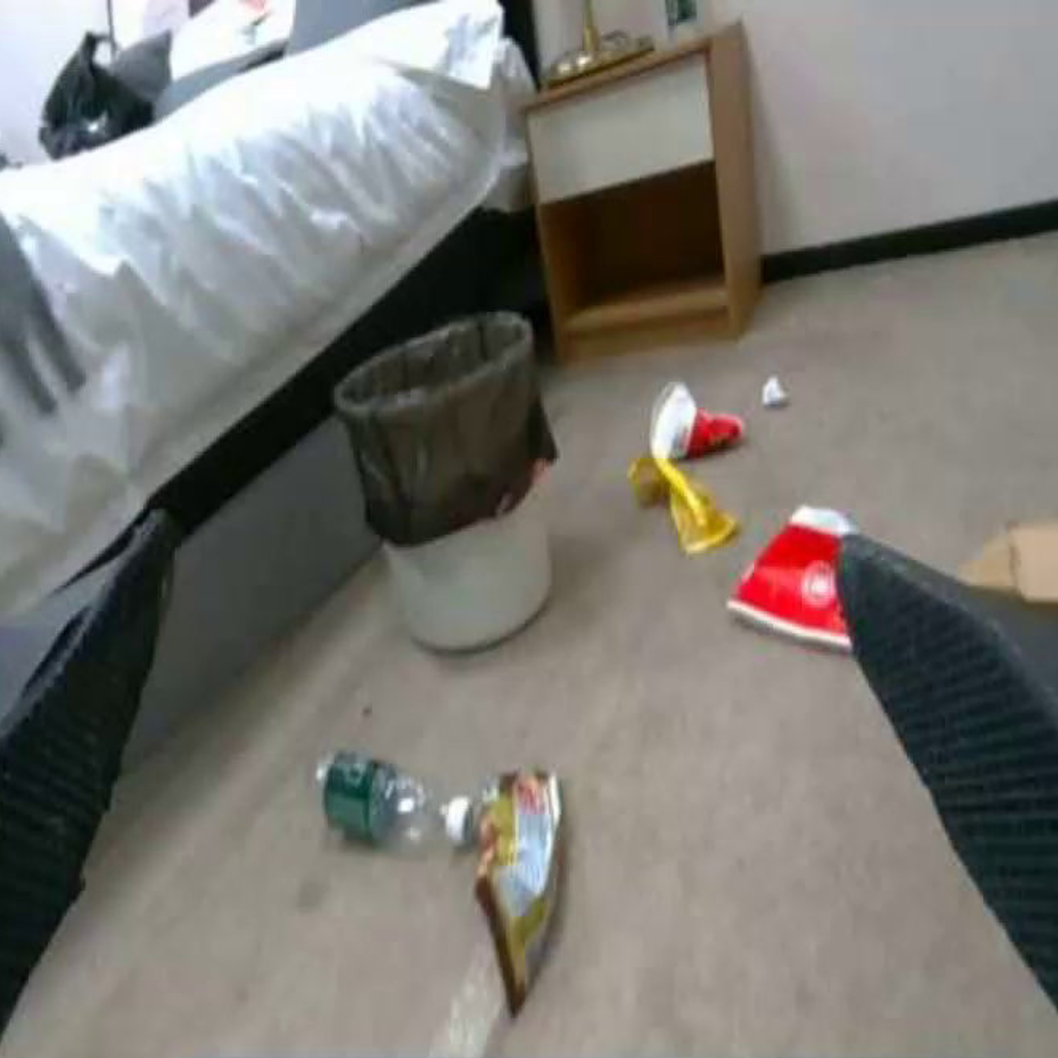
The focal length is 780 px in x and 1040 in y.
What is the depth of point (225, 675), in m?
1.065
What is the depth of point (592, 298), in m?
1.770
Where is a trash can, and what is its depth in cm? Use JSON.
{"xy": [441, 411], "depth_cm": 84.5}
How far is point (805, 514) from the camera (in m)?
0.807
